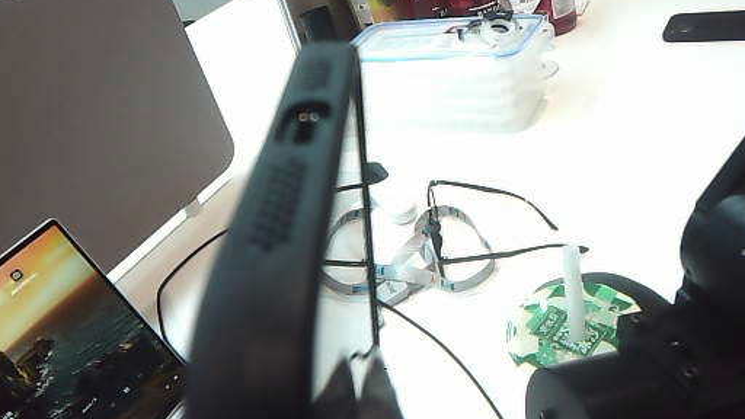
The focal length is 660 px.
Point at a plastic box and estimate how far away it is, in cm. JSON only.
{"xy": [463, 74], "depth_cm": 83.7}
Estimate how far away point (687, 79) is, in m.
0.866
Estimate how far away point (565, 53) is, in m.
1.034
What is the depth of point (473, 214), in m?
0.727
